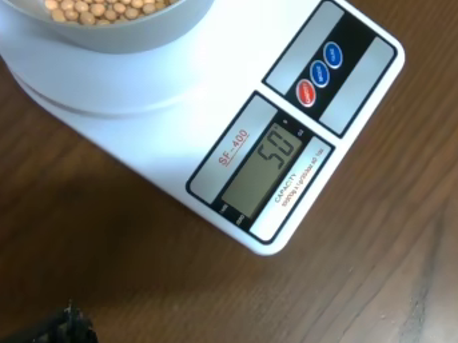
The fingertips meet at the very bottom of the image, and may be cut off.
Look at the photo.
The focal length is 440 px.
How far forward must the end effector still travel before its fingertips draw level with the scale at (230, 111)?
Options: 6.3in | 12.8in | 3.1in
6.3in
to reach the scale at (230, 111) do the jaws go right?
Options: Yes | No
No
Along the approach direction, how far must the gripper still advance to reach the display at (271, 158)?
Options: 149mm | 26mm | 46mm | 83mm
149mm
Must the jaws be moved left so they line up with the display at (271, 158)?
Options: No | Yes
Yes
